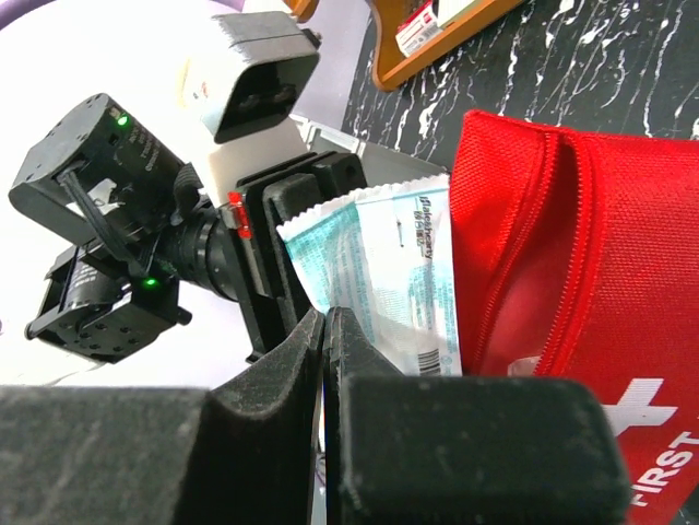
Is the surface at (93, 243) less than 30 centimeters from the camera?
Yes

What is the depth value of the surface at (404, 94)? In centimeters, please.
56.2

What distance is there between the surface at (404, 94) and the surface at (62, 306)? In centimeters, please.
46.5

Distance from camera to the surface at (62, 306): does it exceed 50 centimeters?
No

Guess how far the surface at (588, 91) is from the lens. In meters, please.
0.320

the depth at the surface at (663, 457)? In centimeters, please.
15.9

